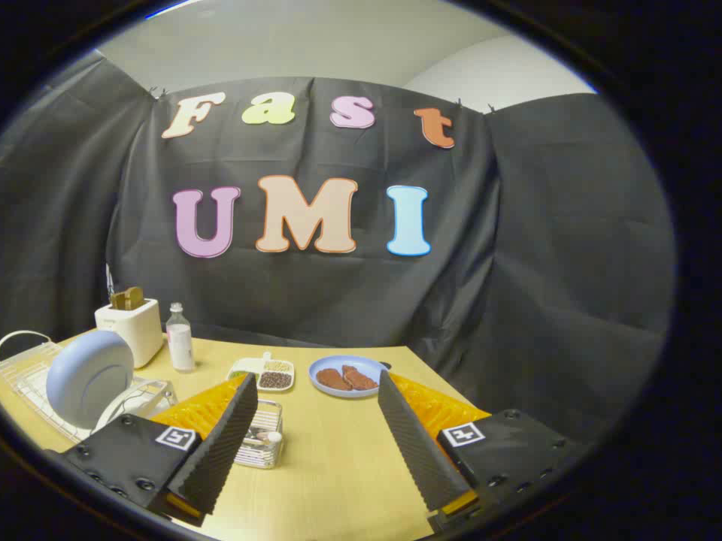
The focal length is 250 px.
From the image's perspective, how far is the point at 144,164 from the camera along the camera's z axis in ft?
2.320

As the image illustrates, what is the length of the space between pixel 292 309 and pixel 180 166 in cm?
88.6

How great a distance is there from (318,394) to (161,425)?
0.473 m

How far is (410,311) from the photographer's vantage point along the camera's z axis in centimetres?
90.4

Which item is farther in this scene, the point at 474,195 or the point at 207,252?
the point at 474,195

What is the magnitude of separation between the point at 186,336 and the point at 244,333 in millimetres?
450

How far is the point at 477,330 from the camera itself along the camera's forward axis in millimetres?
948

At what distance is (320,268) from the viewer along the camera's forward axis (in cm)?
90.6

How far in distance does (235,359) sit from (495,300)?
962 millimetres

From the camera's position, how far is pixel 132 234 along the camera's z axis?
726mm

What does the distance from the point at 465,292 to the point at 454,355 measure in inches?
12.02

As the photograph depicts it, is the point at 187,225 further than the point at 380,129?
No

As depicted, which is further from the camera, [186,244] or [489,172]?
[489,172]

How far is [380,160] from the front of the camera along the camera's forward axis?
36.85 inches

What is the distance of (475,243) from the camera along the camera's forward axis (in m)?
0.937

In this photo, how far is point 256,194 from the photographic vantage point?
84.7cm

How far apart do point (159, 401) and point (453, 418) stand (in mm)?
411

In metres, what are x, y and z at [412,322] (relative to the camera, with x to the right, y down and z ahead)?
(0.204, 0.228, 0.922)

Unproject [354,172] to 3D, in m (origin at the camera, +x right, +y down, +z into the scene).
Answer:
(-0.013, -0.450, 0.917)

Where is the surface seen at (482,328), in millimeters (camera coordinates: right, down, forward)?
(523, 271, 930)

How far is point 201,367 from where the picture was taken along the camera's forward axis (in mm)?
486
